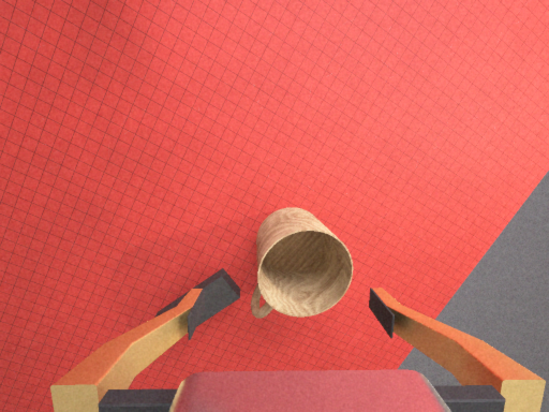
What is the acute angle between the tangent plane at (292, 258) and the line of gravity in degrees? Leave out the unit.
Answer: 90
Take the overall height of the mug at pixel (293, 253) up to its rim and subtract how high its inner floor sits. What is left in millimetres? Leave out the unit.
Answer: 81
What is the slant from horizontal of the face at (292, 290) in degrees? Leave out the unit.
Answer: 88
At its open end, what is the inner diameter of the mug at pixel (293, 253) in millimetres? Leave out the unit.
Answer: 89
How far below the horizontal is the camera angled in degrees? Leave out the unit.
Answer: 74
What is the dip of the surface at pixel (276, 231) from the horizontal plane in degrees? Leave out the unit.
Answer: 88
